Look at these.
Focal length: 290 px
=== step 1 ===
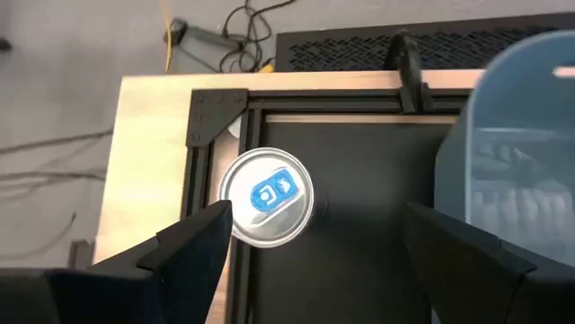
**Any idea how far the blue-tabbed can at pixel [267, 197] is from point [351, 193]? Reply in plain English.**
Best guess: 14.1cm.

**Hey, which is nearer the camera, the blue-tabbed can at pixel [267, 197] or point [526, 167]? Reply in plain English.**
Should be the blue-tabbed can at pixel [267, 197].

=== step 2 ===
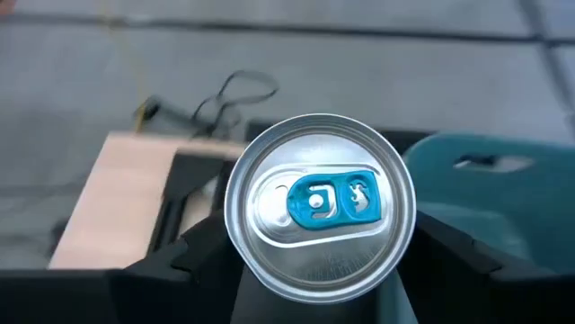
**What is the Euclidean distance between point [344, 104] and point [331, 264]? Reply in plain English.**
147.7cm or so.

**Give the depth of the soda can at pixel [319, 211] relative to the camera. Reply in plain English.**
Close to 8.1cm.

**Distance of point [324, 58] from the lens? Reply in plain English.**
The depth is 164.7cm.

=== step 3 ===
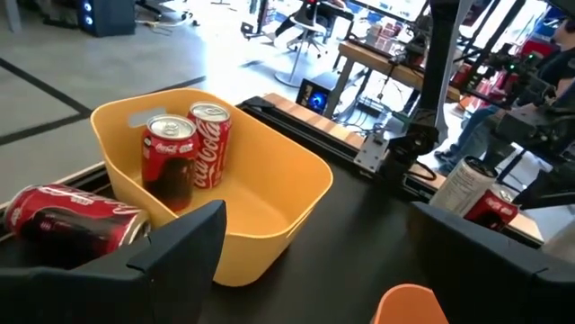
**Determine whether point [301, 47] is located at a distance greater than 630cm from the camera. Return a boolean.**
false

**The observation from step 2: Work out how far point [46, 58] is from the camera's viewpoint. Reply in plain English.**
Close to 165.6cm.

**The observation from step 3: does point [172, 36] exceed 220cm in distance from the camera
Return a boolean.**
true

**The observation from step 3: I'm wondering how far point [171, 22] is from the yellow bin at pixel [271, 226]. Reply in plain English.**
Looks like 441.2cm.

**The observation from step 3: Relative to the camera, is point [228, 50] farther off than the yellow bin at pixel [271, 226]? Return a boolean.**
true

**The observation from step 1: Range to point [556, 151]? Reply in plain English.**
24.1cm from the camera.

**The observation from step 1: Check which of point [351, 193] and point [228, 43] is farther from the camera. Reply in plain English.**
Point [228, 43] is further away.

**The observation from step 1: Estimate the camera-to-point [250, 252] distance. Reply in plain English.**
27.8cm, roughly.

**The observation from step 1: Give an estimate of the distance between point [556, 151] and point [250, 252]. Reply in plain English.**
Estimated: 27.9cm.

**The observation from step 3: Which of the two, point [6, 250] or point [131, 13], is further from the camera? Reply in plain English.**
My answer is point [131, 13].

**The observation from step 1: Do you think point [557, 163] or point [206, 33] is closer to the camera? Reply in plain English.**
Point [557, 163] is closest.

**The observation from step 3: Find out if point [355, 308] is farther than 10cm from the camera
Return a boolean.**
true

